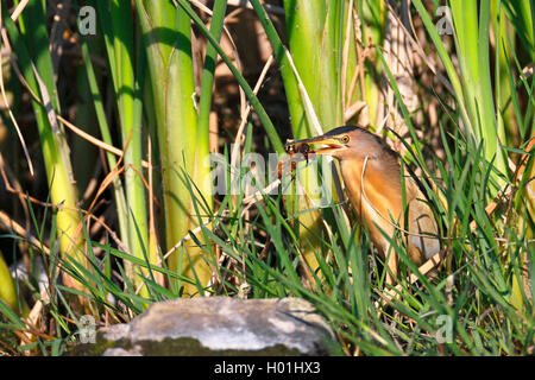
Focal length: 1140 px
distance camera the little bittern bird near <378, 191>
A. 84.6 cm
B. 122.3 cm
B
